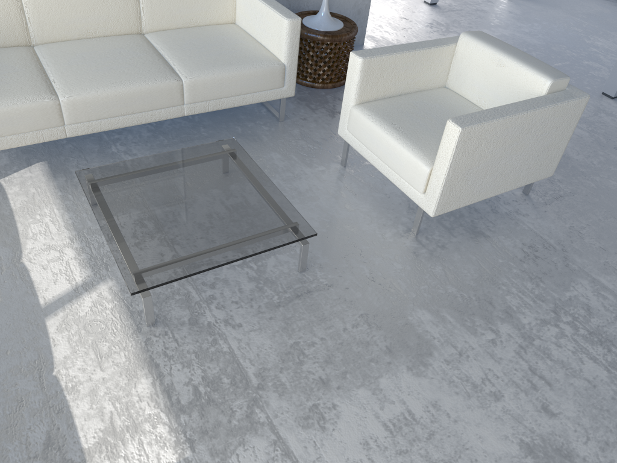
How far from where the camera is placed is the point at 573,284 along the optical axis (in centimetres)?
229

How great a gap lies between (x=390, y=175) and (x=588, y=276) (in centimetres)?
97

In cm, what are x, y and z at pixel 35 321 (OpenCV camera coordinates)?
(-96, 31, 188)

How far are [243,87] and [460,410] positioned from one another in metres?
1.89

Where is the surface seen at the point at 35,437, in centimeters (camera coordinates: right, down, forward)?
(-80, 60, 156)

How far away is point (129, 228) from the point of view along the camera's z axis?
201cm

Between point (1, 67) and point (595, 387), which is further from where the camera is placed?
point (1, 67)

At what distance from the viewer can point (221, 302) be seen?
6.64ft

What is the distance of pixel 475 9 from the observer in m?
5.08

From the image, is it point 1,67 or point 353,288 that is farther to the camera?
point 1,67

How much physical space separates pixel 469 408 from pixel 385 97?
5.02 ft

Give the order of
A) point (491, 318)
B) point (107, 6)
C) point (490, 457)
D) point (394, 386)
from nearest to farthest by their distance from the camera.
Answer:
point (490, 457)
point (394, 386)
point (491, 318)
point (107, 6)

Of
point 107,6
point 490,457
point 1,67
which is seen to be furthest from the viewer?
point 107,6

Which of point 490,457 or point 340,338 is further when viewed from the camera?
point 340,338

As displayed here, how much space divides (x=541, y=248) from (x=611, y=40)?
11.0 ft

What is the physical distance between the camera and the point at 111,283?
2.04 m

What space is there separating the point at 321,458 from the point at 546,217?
5.62ft

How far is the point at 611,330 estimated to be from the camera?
211 cm

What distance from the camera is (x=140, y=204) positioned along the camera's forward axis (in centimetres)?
212

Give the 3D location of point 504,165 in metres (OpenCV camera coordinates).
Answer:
(0.85, -0.29, 2.33)

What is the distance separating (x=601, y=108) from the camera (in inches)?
144

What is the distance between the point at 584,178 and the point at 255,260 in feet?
6.39

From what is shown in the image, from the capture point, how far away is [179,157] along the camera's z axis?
7.84 ft
